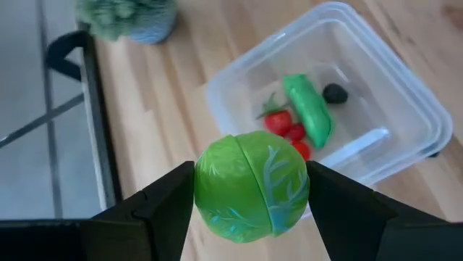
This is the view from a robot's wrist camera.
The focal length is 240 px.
> If the image were rotated 90 degrees counterclockwise, would the green ball be above or below the dark berry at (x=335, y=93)?
below
> After a horizontal flip of the image, would the dark berry sit on the left side of the green ball?
yes
> With fake shallow focus locked on the nearest part of the scene, which of the green ball or the dark berry would look crisper?
the green ball
> With one ping from a sonar on the camera, would it pick up the echo off the dark berry before the one off the green ball?
no
> Reading the picture downward from its upper edge, which comes last, the green ball or the dark berry?
the green ball
